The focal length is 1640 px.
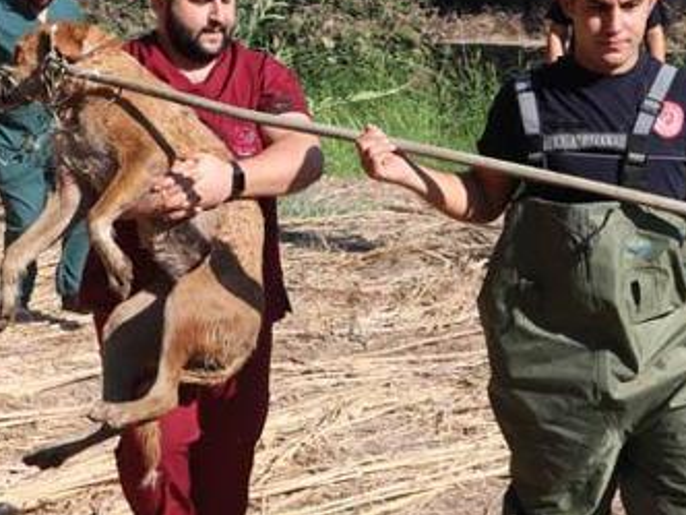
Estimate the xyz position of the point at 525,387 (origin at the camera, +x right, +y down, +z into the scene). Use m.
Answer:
(0.42, 0.30, 3.79)

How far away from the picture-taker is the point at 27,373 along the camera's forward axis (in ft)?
23.9

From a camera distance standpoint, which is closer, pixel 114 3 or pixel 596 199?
pixel 596 199

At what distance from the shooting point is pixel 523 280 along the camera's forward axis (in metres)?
3.78

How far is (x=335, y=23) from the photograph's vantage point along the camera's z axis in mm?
15960

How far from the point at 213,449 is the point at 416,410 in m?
2.24

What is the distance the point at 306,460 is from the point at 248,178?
7.16 feet

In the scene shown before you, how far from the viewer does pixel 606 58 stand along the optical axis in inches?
147

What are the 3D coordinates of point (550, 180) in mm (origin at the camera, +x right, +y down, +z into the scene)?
(456, -168, 3620)

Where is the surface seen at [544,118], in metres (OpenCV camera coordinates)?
(0.46, -0.32, 3.78)

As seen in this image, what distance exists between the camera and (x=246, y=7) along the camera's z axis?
14.7 metres

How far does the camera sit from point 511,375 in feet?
12.5

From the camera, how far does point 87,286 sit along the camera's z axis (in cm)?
452

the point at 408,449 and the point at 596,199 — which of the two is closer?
the point at 596,199

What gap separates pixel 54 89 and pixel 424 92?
1129cm

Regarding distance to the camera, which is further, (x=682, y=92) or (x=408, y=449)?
(x=408, y=449)

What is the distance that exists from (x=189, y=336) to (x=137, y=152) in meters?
0.51

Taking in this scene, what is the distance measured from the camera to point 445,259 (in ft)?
30.7

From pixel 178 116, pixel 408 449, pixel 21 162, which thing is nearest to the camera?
pixel 178 116

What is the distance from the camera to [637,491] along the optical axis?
151 inches

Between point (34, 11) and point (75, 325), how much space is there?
5.30 ft

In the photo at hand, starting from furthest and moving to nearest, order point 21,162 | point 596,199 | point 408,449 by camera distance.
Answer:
point 21,162
point 408,449
point 596,199

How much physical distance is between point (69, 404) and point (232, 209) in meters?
2.75
